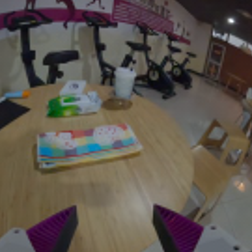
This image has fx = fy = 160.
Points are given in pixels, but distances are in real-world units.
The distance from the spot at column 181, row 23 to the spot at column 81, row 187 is 6.0 m.
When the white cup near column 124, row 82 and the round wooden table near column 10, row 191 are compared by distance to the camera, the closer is the round wooden table.
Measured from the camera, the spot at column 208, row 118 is 2.9 m away.
